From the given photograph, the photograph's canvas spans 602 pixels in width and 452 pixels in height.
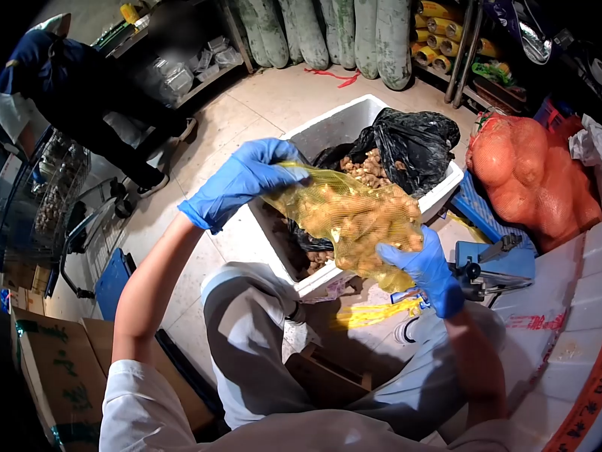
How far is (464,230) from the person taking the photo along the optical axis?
2.443 ft

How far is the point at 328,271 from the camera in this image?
527 mm

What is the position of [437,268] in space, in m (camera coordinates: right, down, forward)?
(0.160, 0.049, 0.234)

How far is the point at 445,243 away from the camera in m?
0.799

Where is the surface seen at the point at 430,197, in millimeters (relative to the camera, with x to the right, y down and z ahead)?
(334, -75, 528)

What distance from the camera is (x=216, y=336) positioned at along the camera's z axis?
0.353 meters

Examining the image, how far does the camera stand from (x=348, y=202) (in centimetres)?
23.7

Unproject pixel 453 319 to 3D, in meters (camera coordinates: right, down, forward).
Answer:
(0.191, 0.118, 0.229)

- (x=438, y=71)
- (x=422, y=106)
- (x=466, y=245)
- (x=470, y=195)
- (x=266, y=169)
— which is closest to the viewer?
(x=266, y=169)

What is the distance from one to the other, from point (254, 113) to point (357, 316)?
1201 mm

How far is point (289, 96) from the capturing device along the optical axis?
126.1cm

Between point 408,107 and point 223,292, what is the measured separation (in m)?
1.253

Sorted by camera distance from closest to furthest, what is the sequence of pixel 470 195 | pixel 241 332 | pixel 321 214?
pixel 321 214 < pixel 241 332 < pixel 470 195

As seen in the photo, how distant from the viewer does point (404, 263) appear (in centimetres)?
23.4

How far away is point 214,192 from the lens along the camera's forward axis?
215 mm

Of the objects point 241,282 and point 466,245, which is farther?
point 466,245

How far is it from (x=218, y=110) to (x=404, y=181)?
1241 millimetres

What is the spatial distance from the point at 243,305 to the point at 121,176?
5.468 ft

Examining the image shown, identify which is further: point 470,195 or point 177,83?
point 177,83

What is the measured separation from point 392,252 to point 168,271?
0.255m

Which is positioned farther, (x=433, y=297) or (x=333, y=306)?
(x=333, y=306)

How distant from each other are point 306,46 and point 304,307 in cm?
146.8

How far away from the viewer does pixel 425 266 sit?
23.3 cm
